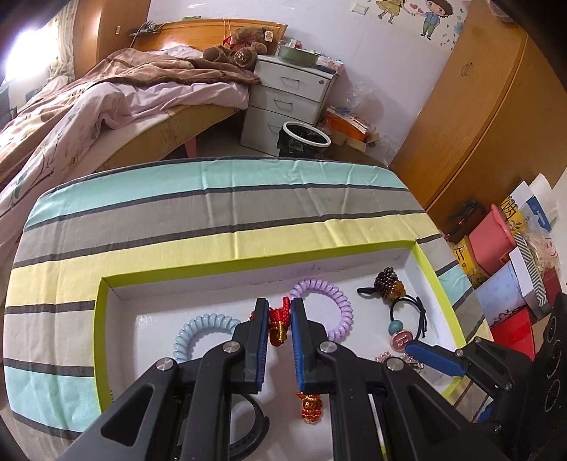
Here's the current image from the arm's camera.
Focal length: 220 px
Is the spot at pixel (316, 85) nearer to the camera than the spot at pixel (219, 406), or the other way round?
the spot at pixel (219, 406)
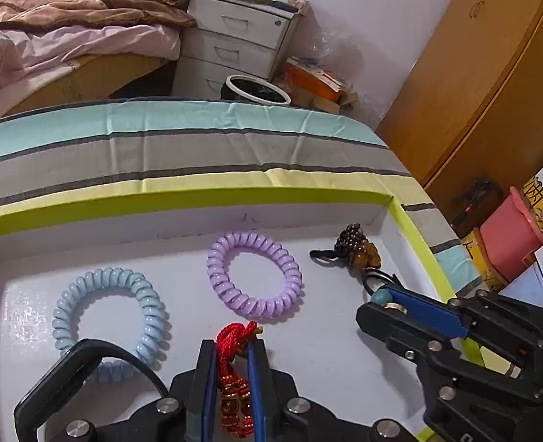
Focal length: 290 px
Is the spot at pixel (125, 53) nearer to the camera than the spot at pixel (102, 145), or the other way round?
the spot at pixel (102, 145)
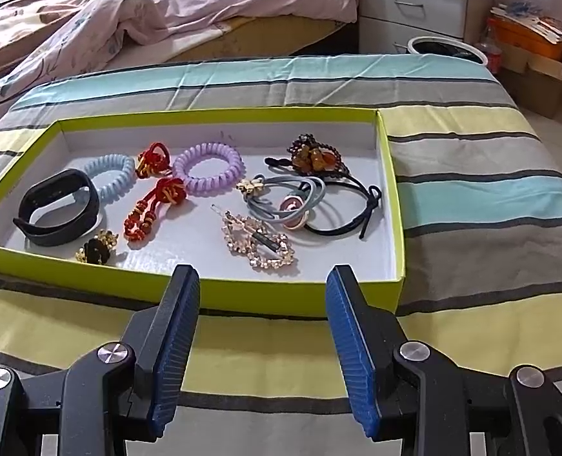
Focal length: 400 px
Is the spot at pixel (204, 282) nearer to the camera than the spot at pixel (430, 161), or the other way round?
the spot at pixel (204, 282)
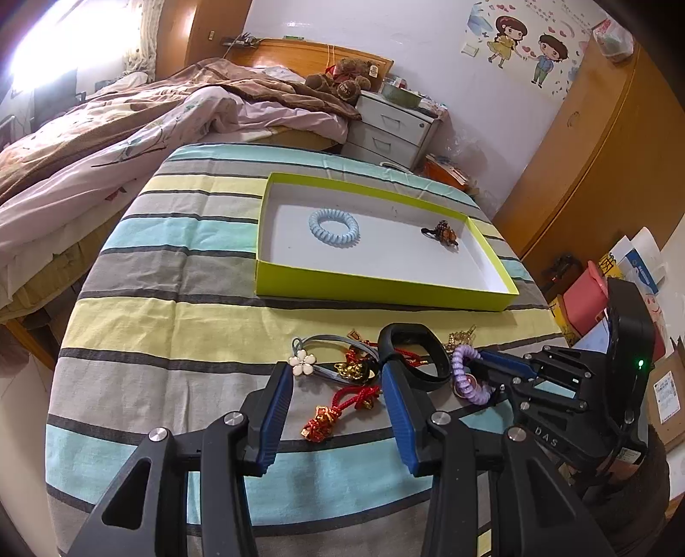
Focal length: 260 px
Is the spot at pixel (319, 79) nearer to the camera than the spot at pixel (349, 473), or the other way round?
the spot at pixel (349, 473)
